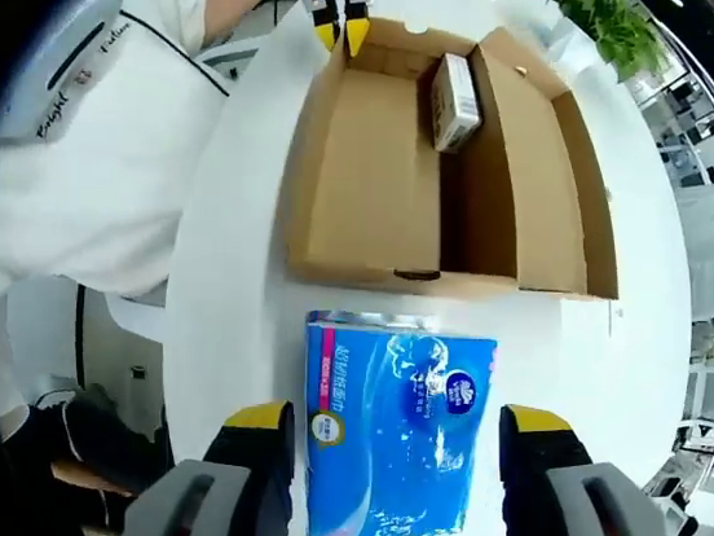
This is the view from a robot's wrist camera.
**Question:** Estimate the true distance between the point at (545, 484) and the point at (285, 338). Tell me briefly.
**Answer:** approx 0.222 metres

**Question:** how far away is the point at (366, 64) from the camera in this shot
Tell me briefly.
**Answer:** Roughly 0.282 metres.

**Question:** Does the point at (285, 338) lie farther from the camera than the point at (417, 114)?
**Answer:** no

